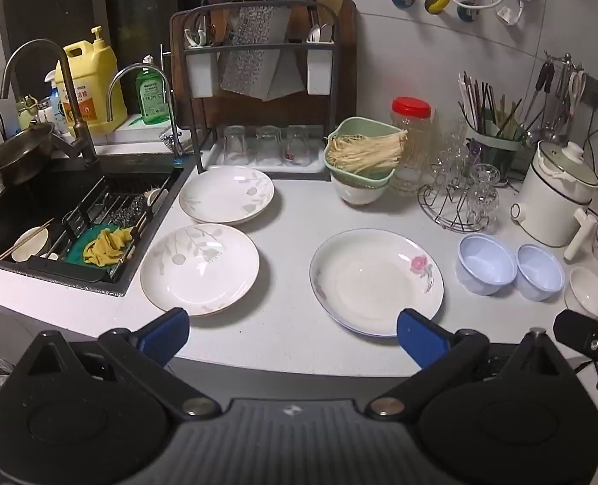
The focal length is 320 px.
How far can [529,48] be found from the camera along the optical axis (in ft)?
1.754

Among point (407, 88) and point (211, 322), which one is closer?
point (211, 322)

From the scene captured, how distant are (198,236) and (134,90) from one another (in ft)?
2.118

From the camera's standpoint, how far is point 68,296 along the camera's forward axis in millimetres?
443

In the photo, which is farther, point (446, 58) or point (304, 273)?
point (446, 58)

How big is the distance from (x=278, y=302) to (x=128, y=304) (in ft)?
0.774

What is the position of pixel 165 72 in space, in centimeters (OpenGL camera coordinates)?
(-32.1, 41.1, -64.9)

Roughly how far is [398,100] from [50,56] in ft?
3.596

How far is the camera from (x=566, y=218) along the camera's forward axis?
0.496 metres

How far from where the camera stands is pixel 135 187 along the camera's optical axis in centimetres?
74.6

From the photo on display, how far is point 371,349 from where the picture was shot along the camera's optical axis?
0.409 m

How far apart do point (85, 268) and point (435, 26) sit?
886 mm

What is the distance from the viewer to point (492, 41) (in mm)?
553

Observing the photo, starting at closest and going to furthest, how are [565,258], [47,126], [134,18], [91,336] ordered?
[91,336] < [565,258] < [134,18] < [47,126]

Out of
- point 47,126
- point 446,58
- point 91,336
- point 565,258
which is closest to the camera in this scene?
point 91,336

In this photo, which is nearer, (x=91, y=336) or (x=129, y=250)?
(x=91, y=336)

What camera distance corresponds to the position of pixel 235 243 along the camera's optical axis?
1.684 ft

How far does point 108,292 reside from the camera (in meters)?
0.456

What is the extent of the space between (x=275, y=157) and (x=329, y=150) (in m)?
0.175

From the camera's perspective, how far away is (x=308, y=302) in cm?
46.4

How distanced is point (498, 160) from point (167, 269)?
77.0cm

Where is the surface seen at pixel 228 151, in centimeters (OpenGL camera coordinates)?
(-16.3, 21.1, -71.5)

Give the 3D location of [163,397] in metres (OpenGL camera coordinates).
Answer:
(-0.030, -0.035, -0.061)
